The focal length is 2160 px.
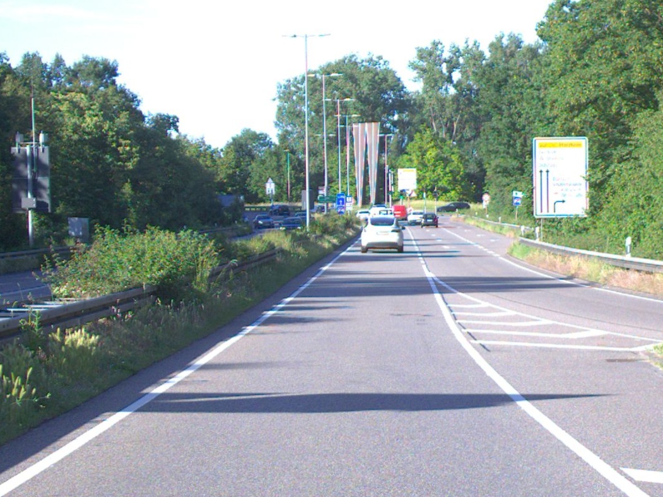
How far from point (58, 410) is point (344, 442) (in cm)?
332

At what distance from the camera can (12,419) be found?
17141 mm

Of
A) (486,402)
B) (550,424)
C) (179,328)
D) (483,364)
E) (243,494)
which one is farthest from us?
(179,328)

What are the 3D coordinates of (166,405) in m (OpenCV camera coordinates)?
(-1.51, 1.43, 19.89)

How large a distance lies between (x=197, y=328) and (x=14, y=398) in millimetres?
14107

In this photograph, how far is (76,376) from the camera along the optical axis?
21.6 meters

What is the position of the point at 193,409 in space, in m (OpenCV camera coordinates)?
(-1.22, 1.41, 19.11)

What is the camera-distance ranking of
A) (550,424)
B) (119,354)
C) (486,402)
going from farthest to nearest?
(119,354)
(486,402)
(550,424)

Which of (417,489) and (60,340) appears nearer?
(417,489)

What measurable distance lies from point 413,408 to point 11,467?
18.4 feet

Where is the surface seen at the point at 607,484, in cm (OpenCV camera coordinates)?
(174, 149, 1362)

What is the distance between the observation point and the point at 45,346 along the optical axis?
805 inches

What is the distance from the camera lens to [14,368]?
19.8m

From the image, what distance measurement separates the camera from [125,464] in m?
14.8

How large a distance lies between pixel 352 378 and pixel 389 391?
80.3 inches

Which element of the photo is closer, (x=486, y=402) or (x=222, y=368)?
(x=486, y=402)

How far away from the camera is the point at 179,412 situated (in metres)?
19.0

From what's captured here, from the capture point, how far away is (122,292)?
30.0 meters

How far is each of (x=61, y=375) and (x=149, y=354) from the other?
578cm

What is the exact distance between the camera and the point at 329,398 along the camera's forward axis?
20.6 meters

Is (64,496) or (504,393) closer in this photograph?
(64,496)

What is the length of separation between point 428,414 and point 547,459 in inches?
151

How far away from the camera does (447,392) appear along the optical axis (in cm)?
2168
